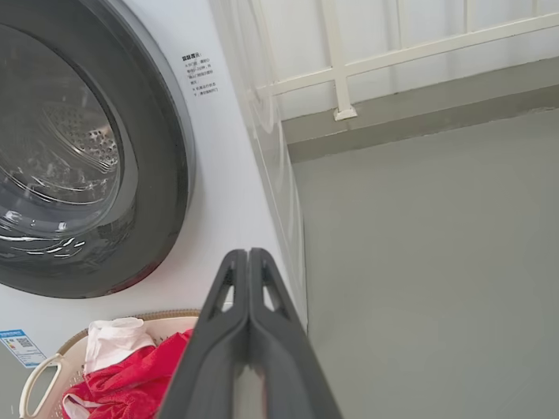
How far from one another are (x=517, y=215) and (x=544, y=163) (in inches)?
9.19

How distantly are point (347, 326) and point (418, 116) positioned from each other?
32.46 inches

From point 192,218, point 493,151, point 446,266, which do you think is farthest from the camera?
point 493,151

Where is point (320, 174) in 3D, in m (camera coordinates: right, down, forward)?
(0.127, -0.107, 1.253)

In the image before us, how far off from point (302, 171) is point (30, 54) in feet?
3.064

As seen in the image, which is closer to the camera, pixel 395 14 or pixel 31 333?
pixel 31 333

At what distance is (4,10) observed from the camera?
0.390 m

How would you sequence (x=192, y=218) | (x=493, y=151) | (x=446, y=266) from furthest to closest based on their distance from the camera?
(x=493, y=151), (x=446, y=266), (x=192, y=218)

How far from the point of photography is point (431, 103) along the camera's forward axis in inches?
52.22

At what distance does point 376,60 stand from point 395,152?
32.1cm

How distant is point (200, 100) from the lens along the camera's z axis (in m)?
0.455

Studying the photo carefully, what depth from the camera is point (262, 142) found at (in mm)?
580

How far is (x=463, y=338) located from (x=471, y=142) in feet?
2.406

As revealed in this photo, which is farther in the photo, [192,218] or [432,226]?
[432,226]

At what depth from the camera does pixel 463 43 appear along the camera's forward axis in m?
1.302

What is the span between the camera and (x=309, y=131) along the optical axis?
1378mm

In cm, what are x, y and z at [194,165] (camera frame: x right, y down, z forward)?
(-10.8, -5.6, 48.6)

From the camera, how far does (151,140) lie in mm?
434

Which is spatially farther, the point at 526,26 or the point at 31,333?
the point at 526,26

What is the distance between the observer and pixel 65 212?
0.588 meters

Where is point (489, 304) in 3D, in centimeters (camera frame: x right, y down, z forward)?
(34.7, 15.9, 67.6)

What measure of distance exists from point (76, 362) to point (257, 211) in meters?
0.412

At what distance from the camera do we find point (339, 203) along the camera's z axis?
1.075 m
